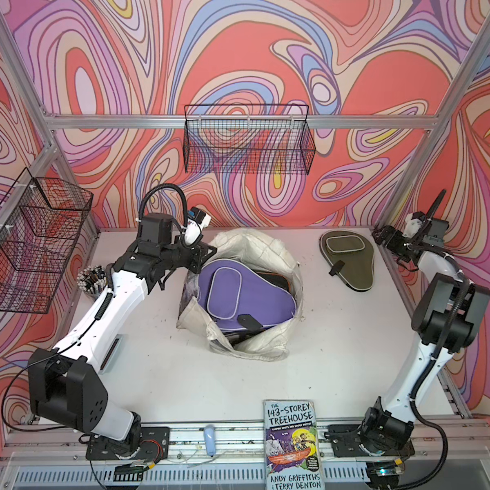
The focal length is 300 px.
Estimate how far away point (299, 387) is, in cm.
84.1
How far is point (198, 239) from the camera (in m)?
0.645
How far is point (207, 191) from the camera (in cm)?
113.8
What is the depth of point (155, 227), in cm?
60.1
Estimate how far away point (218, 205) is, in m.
1.178
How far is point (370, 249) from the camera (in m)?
1.128
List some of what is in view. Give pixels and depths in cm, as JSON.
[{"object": "treehouse paperback book", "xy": [295, 421], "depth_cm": 75.8}]
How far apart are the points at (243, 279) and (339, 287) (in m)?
0.417
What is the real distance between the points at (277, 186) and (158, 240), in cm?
65.6
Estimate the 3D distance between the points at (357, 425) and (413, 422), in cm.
16.9
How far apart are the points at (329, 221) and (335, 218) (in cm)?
2.7
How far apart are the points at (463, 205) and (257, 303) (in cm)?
63.3
